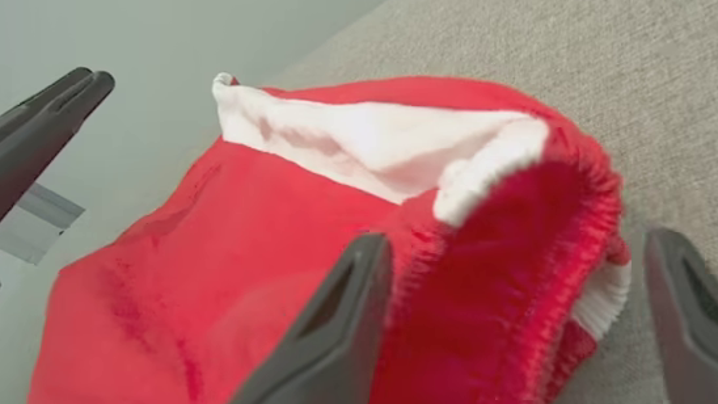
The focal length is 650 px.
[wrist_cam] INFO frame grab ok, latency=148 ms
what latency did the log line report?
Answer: the log line reported a latency of 148 ms.
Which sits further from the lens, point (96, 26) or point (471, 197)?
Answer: point (96, 26)
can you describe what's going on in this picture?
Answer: a crumpled red cloth with a white stripe is lying against a grayish beige woven surface. dark gripper fingers show at the bottom and right edge, and another dark part pokes in from the left. the upper left background is a plain pale gray-green.
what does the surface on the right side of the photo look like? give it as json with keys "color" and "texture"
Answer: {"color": "grayish beige", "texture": "woven fabric"}
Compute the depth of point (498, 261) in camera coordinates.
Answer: about 11.5 centimetres
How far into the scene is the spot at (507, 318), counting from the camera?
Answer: about 11.6 centimetres
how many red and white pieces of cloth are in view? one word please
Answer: one
